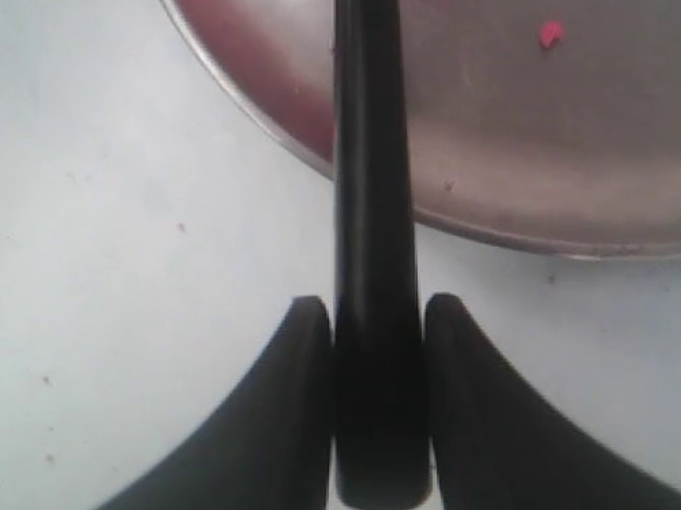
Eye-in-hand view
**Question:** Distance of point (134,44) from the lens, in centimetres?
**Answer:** ~20.8 cm

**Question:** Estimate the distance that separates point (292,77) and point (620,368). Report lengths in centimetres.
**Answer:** ~11.7 cm

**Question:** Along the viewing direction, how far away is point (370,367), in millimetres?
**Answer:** ~106 mm

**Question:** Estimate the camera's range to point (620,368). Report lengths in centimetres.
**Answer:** ~17.7 cm

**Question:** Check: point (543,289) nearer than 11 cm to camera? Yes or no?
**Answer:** no

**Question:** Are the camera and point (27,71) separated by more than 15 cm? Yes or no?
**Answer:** yes

